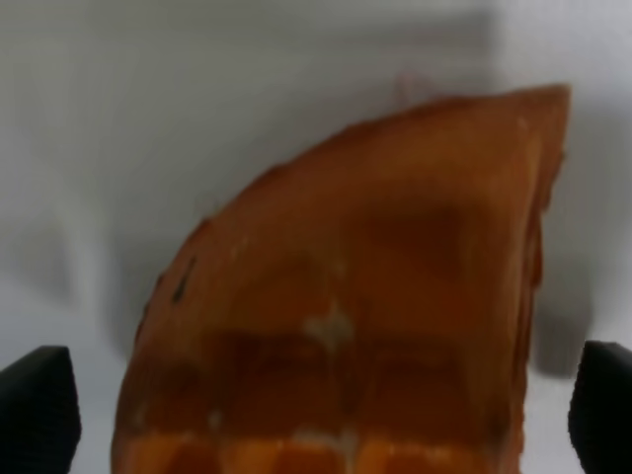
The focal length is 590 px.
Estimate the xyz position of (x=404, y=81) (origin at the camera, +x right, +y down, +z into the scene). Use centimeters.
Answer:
(1.6, -2.9, 10.8)

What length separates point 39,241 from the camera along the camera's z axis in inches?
5.48

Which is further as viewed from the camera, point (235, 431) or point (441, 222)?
point (235, 431)

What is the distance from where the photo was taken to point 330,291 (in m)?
0.091

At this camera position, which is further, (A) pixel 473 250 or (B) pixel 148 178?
(B) pixel 148 178

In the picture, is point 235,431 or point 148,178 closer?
point 235,431

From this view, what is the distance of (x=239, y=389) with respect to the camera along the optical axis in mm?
101

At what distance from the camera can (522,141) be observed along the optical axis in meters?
0.083

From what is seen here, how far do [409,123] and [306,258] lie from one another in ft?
0.083

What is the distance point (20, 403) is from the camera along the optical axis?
93mm

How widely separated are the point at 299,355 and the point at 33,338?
0.091 metres

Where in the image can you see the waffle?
[366, 336]

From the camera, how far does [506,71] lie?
10.5 cm

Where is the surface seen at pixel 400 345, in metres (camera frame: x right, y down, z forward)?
(0.014, 0.016, 0.094)

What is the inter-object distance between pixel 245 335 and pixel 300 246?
0.059 ft

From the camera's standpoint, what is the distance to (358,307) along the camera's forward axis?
92mm

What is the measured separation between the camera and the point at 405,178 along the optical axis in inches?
3.35
